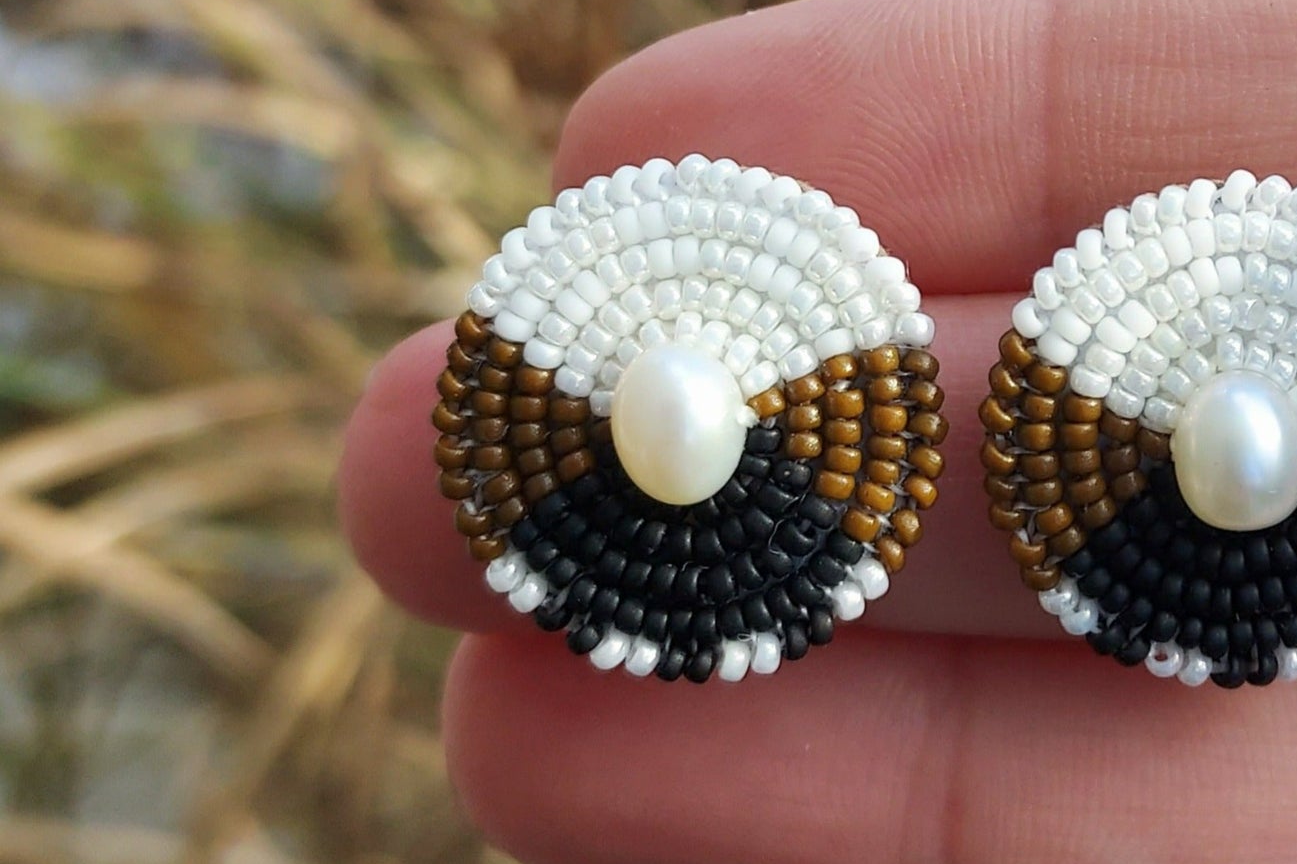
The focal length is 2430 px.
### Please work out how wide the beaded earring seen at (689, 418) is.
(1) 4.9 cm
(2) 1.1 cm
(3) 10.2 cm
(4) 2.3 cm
(4) 2.3 cm

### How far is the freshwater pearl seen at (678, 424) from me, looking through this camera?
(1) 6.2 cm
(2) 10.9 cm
(2) 10.9 cm

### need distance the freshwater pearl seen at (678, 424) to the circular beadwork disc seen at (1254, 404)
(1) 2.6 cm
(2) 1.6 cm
(1) 2.6 cm

